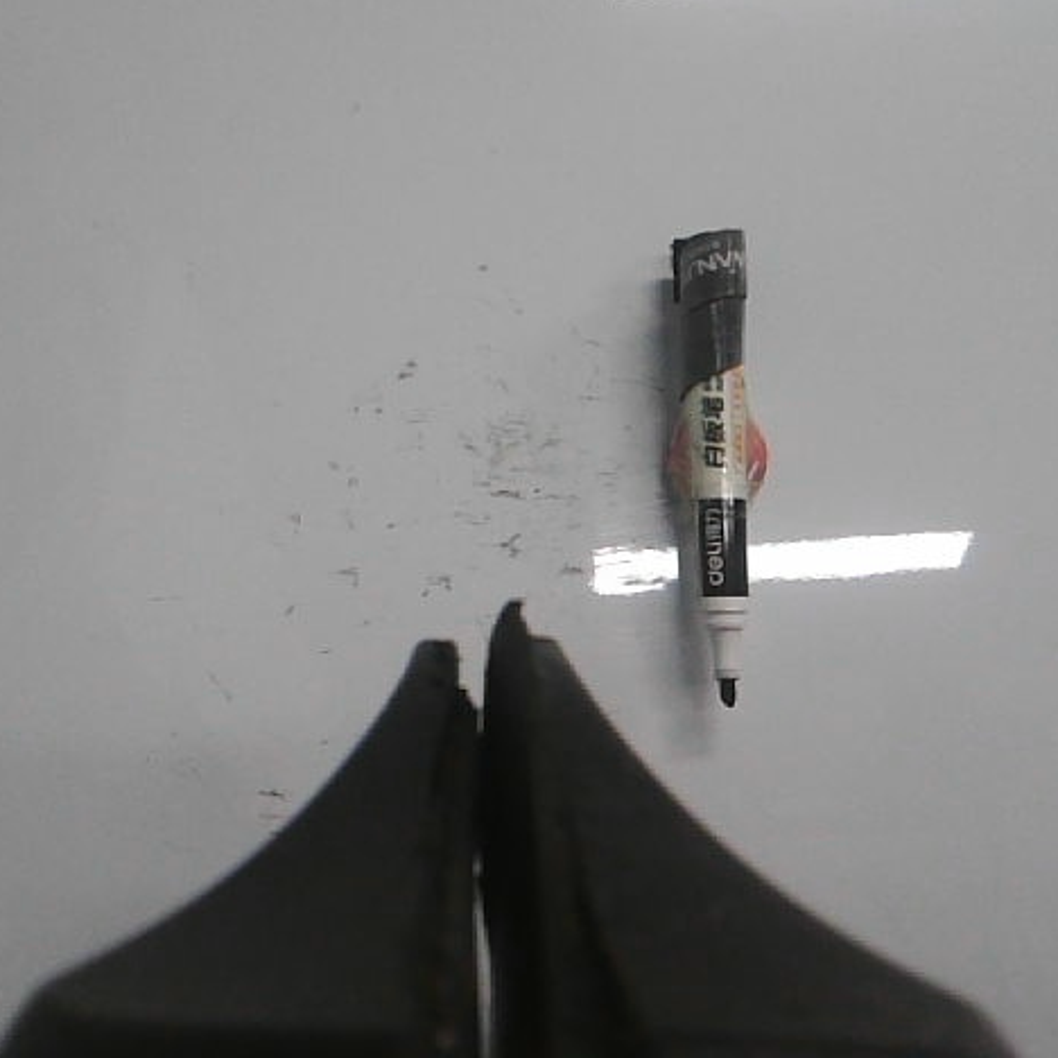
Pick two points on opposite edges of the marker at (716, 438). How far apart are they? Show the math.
Actual span ≈ 13.0 cm
Opposite edges: (716, 231), (716, 681)
Span in the image = 681 − 231 = 450 px
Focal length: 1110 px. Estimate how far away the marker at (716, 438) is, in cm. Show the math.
Depth = focal length × actual span / span in the image = 1110 × 13.0 / 450 = 32.1 cm
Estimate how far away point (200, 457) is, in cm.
34.7
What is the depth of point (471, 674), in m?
0.337
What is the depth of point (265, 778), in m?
0.332
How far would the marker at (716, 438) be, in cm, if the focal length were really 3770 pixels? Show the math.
Depth = focal length × actual span / span in the image = 3770 × 13.0 / 450 = 108.9 cm
